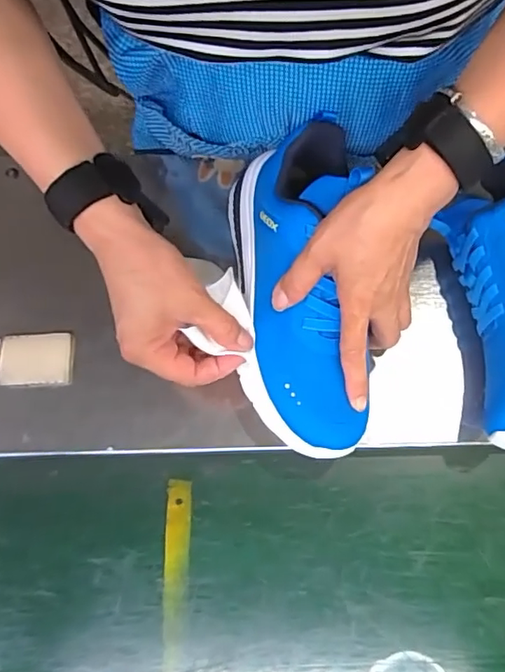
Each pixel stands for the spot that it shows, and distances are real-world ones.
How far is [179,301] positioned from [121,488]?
18.8cm

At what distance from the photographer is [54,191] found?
1.058 feet

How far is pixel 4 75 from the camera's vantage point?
304 millimetres

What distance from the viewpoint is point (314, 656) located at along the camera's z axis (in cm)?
39.5

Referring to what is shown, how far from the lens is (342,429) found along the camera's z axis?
358 mm

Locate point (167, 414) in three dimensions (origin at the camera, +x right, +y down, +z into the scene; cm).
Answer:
(-6.2, 5.9, 42.7)

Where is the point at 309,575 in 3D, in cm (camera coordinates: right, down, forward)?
(4.6, 17.8, 41.0)

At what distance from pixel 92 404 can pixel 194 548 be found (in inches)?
5.37

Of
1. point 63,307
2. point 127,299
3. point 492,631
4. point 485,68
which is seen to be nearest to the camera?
point 485,68

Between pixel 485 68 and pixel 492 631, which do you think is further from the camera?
pixel 492 631

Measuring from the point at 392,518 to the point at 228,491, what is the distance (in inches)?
5.11

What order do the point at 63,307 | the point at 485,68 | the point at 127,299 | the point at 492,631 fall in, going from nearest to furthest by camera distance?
the point at 485,68
the point at 127,299
the point at 492,631
the point at 63,307

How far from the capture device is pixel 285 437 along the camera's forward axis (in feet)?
1.208

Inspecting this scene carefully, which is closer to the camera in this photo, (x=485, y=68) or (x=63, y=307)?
(x=485, y=68)

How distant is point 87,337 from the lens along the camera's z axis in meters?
0.452

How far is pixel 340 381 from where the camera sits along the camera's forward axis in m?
0.357

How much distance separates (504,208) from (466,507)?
0.236 metres

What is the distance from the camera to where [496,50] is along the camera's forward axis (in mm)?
269

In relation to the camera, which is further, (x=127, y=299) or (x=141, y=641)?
(x=141, y=641)

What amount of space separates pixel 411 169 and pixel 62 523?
1.205ft

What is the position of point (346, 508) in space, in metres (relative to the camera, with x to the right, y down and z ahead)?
(0.075, 0.131, 0.413)

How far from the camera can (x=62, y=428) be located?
435 mm

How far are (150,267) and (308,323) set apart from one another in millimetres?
108
